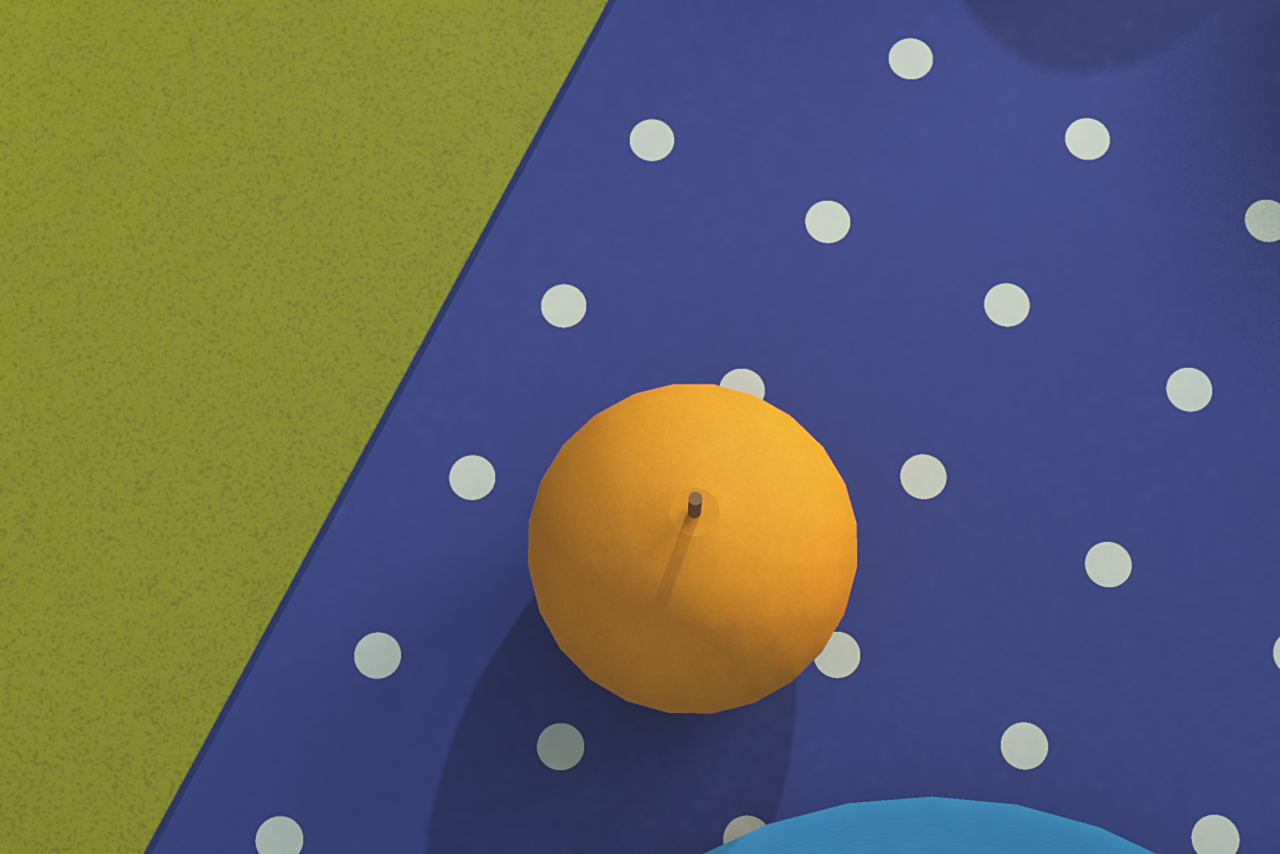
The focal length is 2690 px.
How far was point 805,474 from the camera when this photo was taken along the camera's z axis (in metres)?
0.504

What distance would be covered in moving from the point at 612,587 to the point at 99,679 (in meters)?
0.971

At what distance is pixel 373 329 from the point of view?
4.829 ft

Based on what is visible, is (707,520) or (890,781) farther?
(890,781)

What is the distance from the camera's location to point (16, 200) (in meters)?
1.493

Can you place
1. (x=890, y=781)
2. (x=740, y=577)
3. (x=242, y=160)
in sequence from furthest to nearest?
(x=242, y=160) > (x=890, y=781) > (x=740, y=577)

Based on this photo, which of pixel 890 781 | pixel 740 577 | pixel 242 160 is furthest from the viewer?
pixel 242 160

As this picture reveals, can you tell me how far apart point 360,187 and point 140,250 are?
0.412ft

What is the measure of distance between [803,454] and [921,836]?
7.9cm

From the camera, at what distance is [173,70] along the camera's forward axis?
4.965 ft

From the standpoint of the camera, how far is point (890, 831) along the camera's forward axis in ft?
1.708

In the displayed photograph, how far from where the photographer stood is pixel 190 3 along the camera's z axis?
60.02 inches

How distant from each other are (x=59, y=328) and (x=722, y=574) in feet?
3.406

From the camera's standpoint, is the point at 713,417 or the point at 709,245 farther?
the point at 709,245

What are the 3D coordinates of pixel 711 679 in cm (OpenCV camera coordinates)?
(1.3, 4.7, 50.1)

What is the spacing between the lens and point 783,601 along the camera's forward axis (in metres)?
0.497

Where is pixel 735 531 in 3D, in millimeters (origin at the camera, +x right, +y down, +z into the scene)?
(18, 19, 494)

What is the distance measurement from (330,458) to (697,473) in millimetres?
972

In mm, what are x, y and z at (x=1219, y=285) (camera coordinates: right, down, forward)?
(122, -30, 567)

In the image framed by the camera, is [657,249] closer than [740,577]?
No

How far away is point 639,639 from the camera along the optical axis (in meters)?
0.497

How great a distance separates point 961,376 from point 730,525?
0.090m

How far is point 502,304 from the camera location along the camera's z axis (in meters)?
0.567
